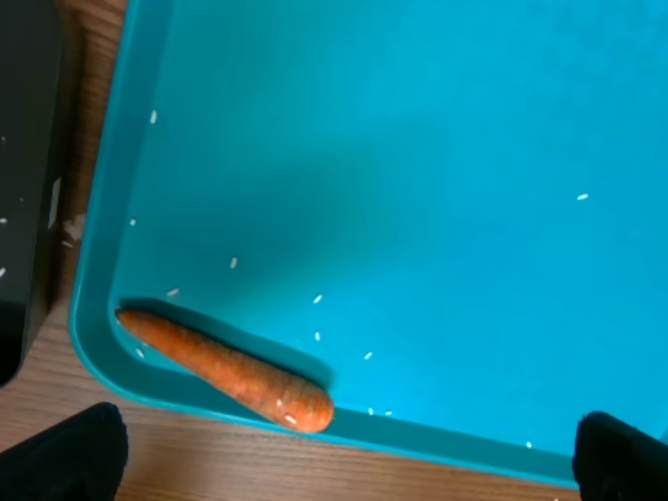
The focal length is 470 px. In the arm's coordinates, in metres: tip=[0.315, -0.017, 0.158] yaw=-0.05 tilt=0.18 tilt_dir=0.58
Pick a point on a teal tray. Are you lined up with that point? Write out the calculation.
Teal tray: pixel (514, 172)
Where the gripper would land: (304, 221)
Error right in the image ≈ 0.113 m
Error up in the image ≈ 0.025 m
Image right, in the arm's axes = (cos(yaw), sin(yaw)) = (cos(-0.05), sin(-0.05)) = (0.999, -0.050)
Image up, in the arm's axes = (-sin(yaw), cos(yaw)) = (0.050, 0.999)
Move = error right × image right + error up × image up = 0.113 × (0.999, -0.050) + 0.025 × (0.050, 0.999) = (0.114, 0.019) m
Goal = tip + move = (0.315, -0.017) + (0.114, 0.019) = (0.429, 0.002) m
Length of the move = √(0.114² + 0.019²) = 0.116 m
Lined up (within 0.02 m)? 0.116 ≥ 0.02, so no
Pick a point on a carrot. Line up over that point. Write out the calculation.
Carrot: pixel (278, 393)
Where the gripper would land: (304, 221)
Error right in the image ≈ -0.016 m
Error up in the image ≈ -0.091 m
Image right, in the arm's axes = (cos(yaw), sin(yaw)) = (cos(-0.05), sin(-0.05)) = (0.999, -0.050)
Image up, in the arm's axes = (-sin(yaw), cos(yaw)) = (0.050, 0.999)
Move = error right × image right + error up × image up = -0.016 × (0.999, -0.050) + (-0.091) × (0.050, 0.999) = (-0.021, -0.090) m
Goal = tip + move = (0.315, -0.017) + (-0.021, -0.090) = (0.294, -0.107) m
Length of the move = √((-0.021)² + (-0.090)²) = 0.092 m
Lined up before the move (within 0.02 m)? 0.092 ≥ 0.02, so no
